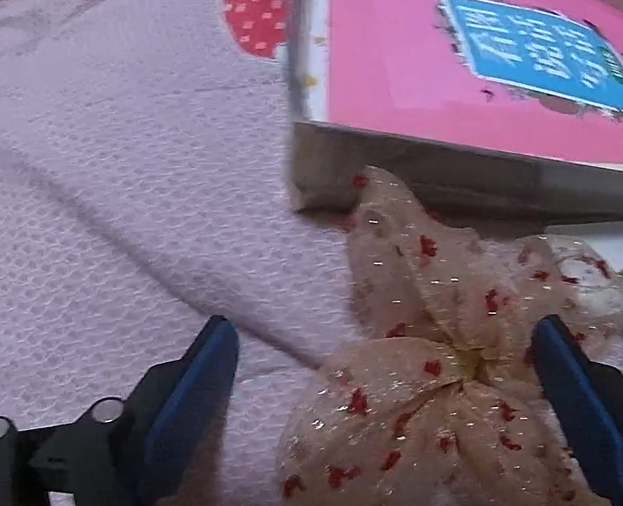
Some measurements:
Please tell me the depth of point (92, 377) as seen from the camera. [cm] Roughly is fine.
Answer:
11 centimeters
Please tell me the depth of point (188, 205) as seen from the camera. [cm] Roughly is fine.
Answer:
14 centimeters
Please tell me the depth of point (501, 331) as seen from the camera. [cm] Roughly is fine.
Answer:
10 centimeters
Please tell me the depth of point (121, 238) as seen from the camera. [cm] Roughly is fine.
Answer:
13 centimeters
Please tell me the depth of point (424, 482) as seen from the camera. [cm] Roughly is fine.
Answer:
10 centimeters
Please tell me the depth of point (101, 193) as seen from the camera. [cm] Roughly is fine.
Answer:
13 centimeters
